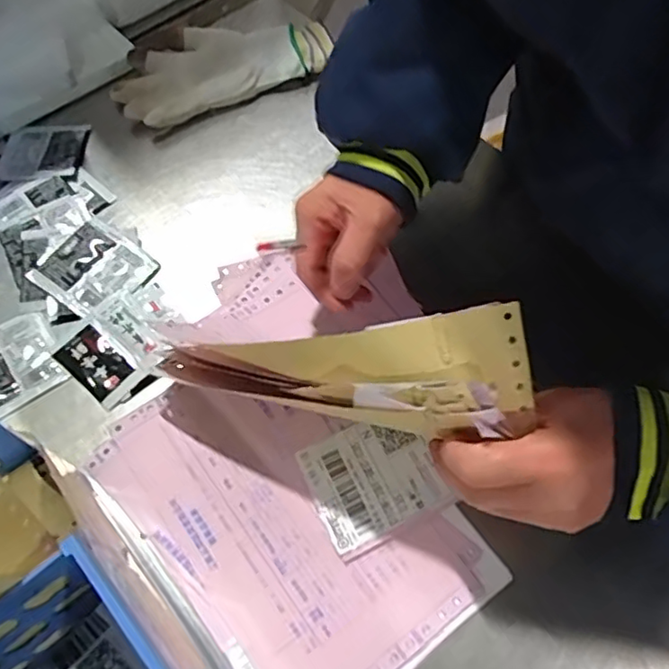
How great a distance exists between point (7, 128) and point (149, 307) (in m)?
0.236

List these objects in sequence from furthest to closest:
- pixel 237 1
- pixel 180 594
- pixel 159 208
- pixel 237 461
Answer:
pixel 237 1, pixel 159 208, pixel 237 461, pixel 180 594

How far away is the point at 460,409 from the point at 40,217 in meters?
0.395

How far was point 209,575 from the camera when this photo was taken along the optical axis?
38.3 cm

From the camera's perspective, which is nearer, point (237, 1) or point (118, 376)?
point (118, 376)

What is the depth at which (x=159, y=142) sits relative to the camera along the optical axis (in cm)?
56.2

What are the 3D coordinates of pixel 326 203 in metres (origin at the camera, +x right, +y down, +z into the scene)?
(-0.005, -0.085, 0.389)

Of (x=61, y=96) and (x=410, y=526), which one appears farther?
(x=61, y=96)

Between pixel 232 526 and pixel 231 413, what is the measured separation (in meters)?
0.080

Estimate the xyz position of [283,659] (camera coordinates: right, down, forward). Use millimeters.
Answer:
(-31, 196, 360)

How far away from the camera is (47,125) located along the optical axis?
1.847 ft

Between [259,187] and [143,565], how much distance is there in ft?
1.082

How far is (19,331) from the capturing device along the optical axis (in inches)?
18.34

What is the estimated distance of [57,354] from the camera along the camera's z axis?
452mm

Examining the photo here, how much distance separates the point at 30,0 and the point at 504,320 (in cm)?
50.3

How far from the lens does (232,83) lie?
1.866ft

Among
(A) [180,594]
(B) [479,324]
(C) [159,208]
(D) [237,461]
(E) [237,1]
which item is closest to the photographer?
(B) [479,324]

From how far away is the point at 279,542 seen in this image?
1.289 ft

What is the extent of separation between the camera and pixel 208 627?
0.370 m

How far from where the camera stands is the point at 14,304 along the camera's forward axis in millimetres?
476

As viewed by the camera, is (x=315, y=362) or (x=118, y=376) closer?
(x=315, y=362)

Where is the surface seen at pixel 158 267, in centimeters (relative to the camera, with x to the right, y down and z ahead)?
(-14.6, -5.6, 49.5)

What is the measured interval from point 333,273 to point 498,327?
4.91 inches
